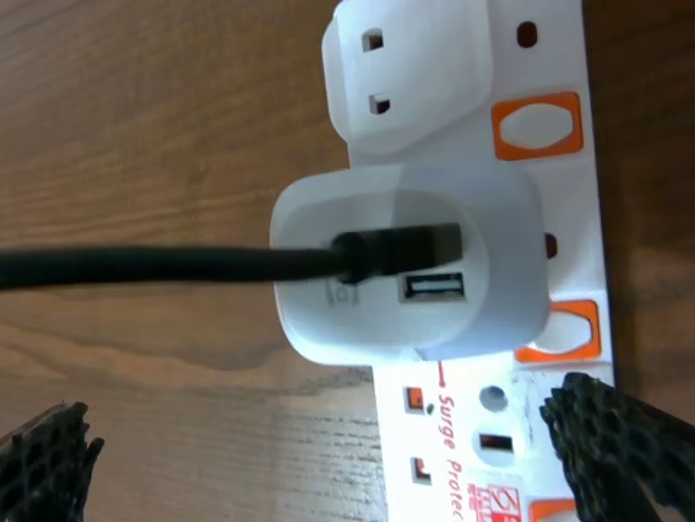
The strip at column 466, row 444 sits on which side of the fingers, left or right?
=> Right.
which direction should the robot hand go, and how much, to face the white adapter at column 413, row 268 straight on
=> Right by 1.9 cm, then up by 3.6 cm.
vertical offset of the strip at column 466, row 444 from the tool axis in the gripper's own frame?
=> Down by 3.5 cm.
